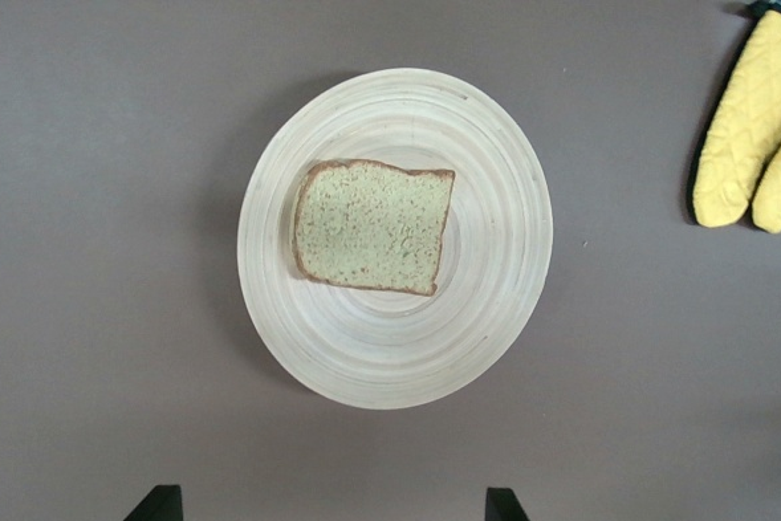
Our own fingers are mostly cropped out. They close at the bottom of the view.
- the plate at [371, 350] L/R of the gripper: right
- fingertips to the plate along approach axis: 33 cm
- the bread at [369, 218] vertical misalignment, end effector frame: up: 13 cm
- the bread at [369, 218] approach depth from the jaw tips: 29 cm
